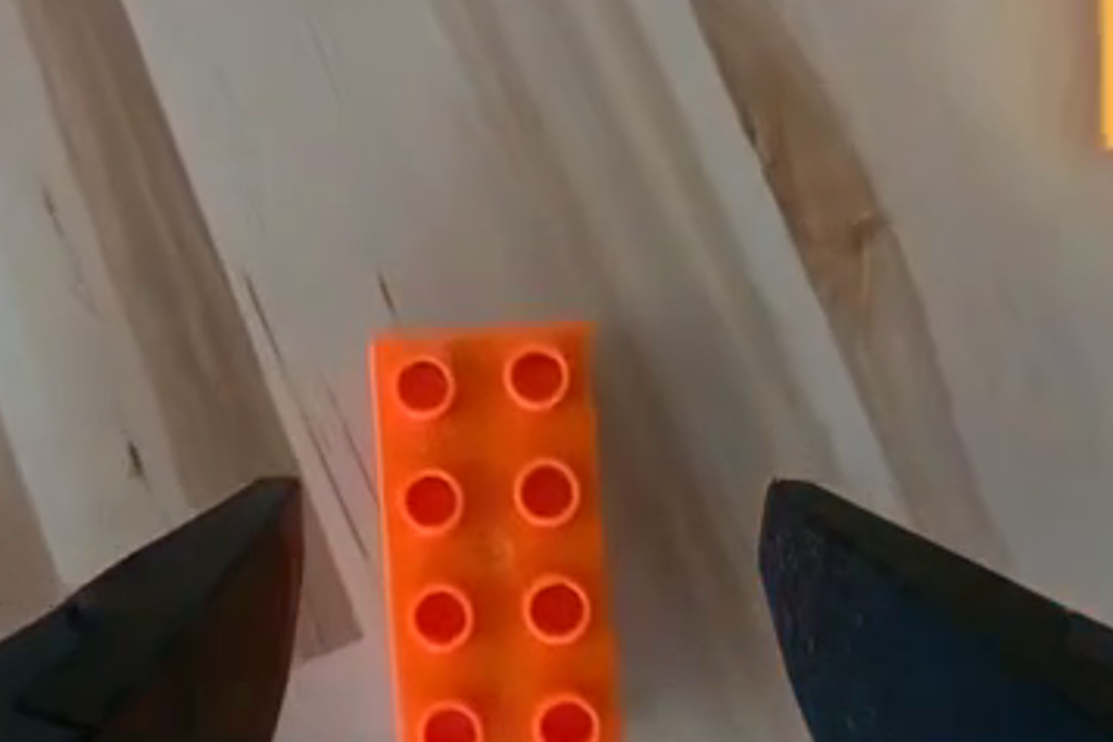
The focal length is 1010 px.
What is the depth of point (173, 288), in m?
0.16
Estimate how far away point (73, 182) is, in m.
0.16
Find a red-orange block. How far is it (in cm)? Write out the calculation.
Location: (500, 550)
Edge pixels: (384, 562), (602, 547)
Span in pixels = √((602 - 384)² + (562 - 547)²) = 219 px
True span ≈ 2.8 cm
Depth = focal length × true span / span in pixels = 1010 × 2.8 / 219 = 12.9 cm
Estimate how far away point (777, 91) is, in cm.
15.8
